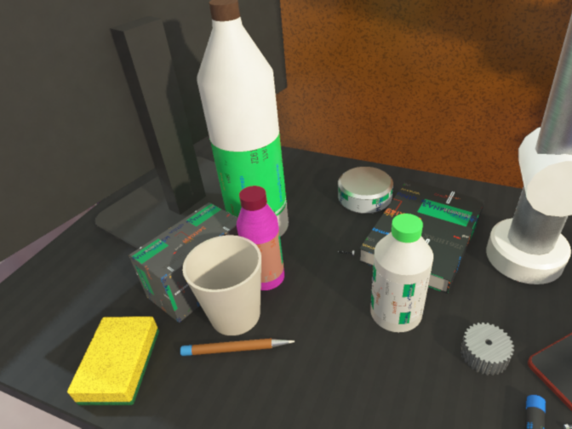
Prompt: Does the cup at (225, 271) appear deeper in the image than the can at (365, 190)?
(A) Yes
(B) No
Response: (B)

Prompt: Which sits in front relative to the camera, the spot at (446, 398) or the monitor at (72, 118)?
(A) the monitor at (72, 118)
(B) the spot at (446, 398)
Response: (B)

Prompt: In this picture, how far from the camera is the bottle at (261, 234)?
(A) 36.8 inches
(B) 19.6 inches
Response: (B)

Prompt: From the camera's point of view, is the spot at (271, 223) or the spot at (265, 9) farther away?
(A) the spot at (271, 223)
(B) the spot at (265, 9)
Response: (B)

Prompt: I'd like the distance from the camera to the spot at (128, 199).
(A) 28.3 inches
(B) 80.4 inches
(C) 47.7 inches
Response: (A)

